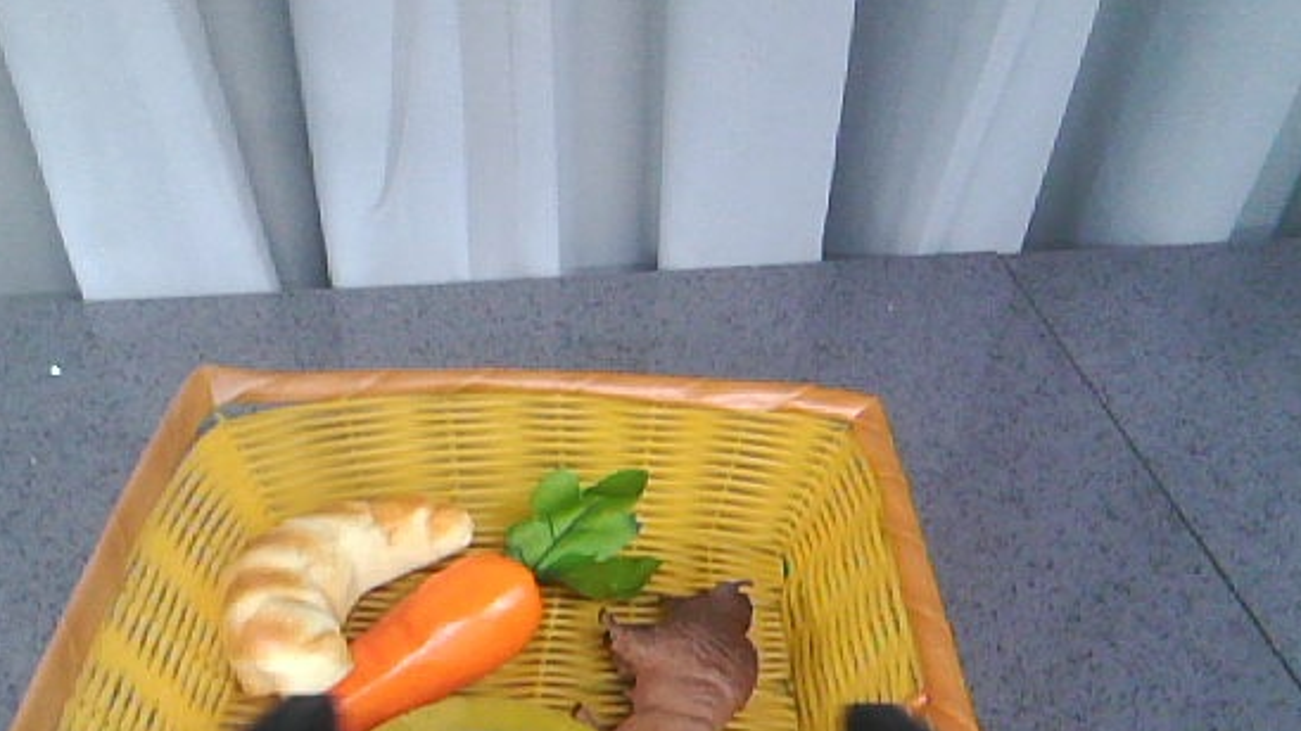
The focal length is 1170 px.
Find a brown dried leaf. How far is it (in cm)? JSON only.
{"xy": [682, 677], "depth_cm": 41.8}
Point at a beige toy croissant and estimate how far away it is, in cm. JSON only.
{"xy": [319, 585], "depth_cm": 41.6}
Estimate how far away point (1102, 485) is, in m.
0.548
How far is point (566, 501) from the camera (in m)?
0.456
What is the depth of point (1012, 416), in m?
0.580
